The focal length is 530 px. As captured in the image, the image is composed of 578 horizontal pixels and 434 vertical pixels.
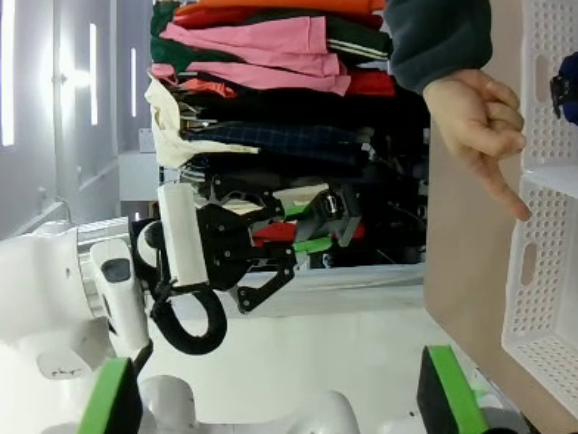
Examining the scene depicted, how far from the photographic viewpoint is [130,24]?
546.8cm

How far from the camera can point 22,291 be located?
415mm

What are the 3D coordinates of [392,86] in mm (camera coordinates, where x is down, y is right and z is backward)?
(-479, 384, -1906)

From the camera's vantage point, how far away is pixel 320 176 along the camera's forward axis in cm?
201.3

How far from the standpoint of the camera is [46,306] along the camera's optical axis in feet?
1.38

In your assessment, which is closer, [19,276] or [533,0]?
[19,276]

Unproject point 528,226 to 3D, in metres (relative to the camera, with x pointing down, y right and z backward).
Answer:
(0.012, 0.274, -0.570)

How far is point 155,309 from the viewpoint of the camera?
44.2cm

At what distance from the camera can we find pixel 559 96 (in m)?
0.46

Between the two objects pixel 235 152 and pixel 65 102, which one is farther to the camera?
pixel 65 102

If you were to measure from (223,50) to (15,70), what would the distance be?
1912 mm

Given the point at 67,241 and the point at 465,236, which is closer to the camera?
the point at 67,241

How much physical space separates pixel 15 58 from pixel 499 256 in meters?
3.15

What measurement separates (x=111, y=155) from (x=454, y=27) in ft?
17.18

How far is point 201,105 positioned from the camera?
1.88 metres

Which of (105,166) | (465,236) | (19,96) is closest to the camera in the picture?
(465,236)

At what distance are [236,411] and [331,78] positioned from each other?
4.235 ft

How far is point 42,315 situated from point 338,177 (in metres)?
1.66

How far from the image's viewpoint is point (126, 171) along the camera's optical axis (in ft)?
18.12

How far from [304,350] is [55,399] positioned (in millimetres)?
965

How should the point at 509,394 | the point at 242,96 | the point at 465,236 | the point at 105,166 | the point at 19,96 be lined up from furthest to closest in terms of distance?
the point at 105,166, the point at 19,96, the point at 242,96, the point at 465,236, the point at 509,394

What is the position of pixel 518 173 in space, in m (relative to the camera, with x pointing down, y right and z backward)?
(-0.059, 0.315, -0.688)

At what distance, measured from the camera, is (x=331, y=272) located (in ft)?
7.80
